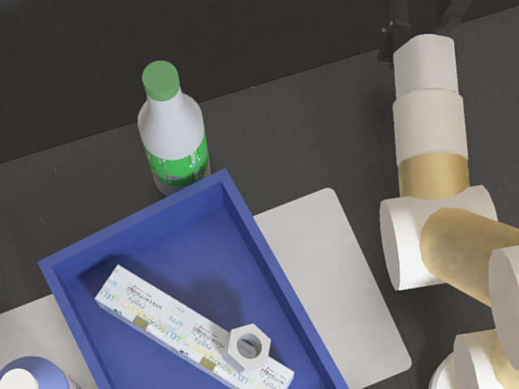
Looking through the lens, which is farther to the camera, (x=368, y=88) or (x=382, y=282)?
(x=368, y=88)

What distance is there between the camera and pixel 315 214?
1070mm

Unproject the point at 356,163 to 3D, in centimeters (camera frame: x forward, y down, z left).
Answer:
(108.8, -3.3, -10.2)

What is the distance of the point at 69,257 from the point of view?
3.213ft

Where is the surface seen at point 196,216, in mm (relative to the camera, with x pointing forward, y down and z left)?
(1061, 23, 64)

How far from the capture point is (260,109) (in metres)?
1.109

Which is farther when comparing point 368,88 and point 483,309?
point 368,88

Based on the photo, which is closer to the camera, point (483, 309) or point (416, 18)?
point (483, 309)

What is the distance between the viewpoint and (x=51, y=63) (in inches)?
62.08

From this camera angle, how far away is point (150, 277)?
1046 millimetres

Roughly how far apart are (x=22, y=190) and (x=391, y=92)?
0.404 m

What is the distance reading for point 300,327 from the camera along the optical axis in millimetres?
971

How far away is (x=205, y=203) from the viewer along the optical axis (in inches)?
40.93

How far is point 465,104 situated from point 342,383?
0.350 m

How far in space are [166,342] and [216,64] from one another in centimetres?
85.4

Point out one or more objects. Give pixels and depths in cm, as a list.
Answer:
- box (184, 331): 98.7 cm

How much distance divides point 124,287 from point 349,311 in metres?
0.225

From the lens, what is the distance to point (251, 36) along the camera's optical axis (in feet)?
5.593
